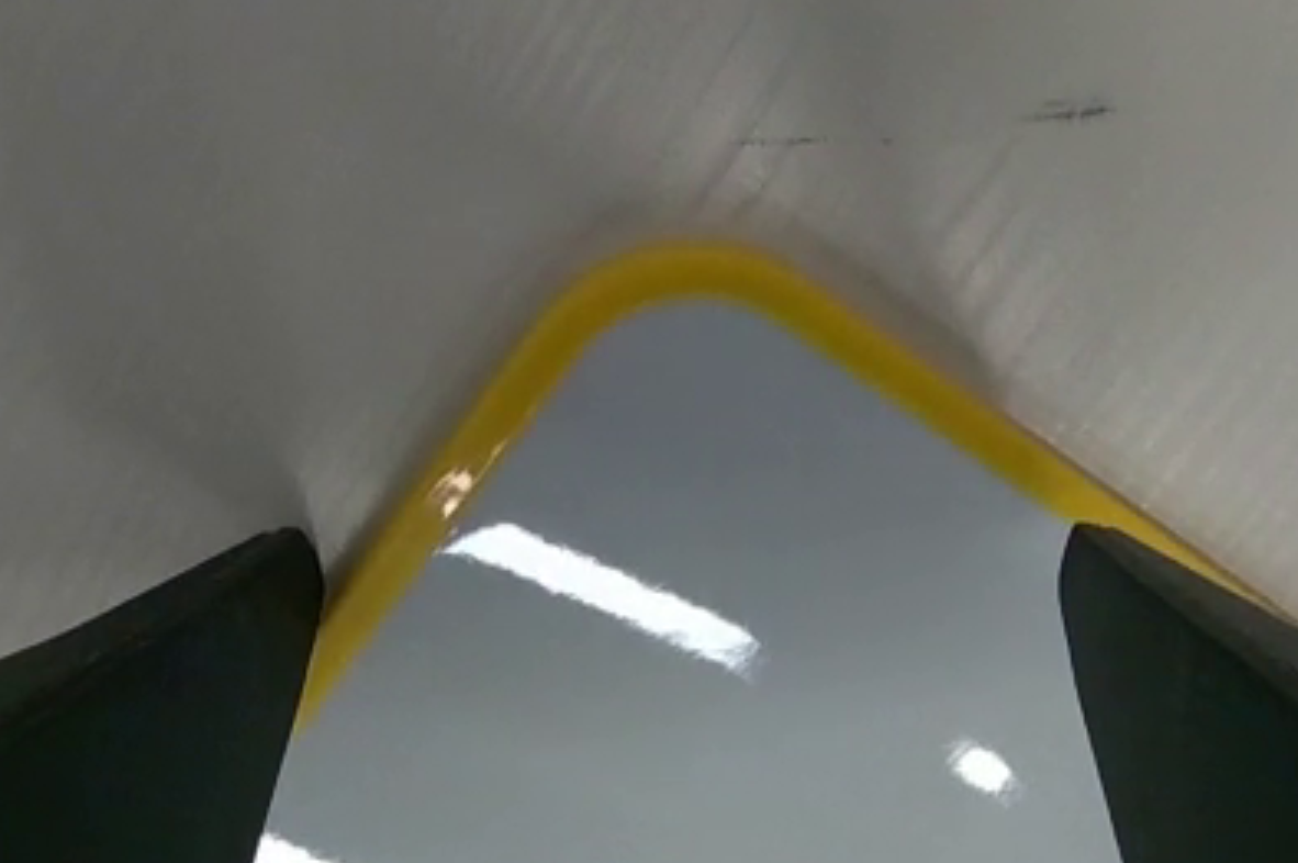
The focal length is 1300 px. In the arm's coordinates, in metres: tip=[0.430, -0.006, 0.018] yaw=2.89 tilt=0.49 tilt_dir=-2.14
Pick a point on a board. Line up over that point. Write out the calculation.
Board: pixel (693, 848)
Going straight down, the gripper lands at: (669, 515)
Offset right in the picture ≈ 0.003 m
Offset up in the picture ≈ -0.053 m
Picture right, in the arm's axes = (cos(yaw), sin(yaw)) = (cos(2.89), sin(2.89)) = (-0.969, 0.249)
Picture up, in the arm's axes = (-sin(yaw), cos(yaw)) = (-0.249, -0.969)
Move = offset right * picture right + offset up * picture up = 0.003 * (-0.969, 0.249) + (-0.053) * (-0.249, -0.969) = (0.010, 0.052) m
Target = tip + move = (0.430, -0.006) + (0.010, 0.052) = (0.440, 0.046) m
Length of the move = sqrt(0.010^2 + 0.052^2) = 0.053 m
Lined up before moving (within 0.02 m)? 0.053 >= 0.02, so no
